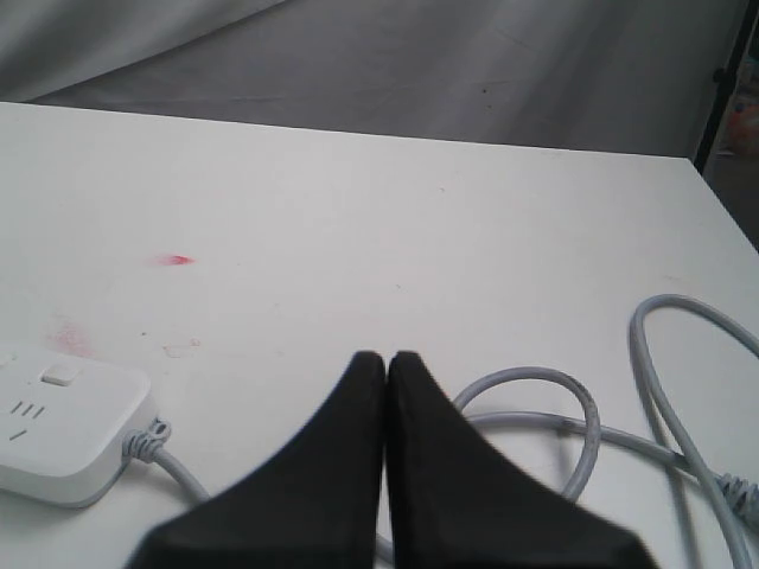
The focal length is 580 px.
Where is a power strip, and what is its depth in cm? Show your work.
Pixel: (69, 408)
Edge pixels: (51, 502), (83, 359)
Span in pixels = √((83 − 51)² + (502 − 359)²) = 147 px
Physical span ≈ 7.3 cm
Distance from the camera = focal length × physical span / span in pixels = 580 × 7.3 / 147 = 28.8 cm
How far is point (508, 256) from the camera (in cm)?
49.1
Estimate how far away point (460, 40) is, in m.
1.165
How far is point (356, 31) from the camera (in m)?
1.165
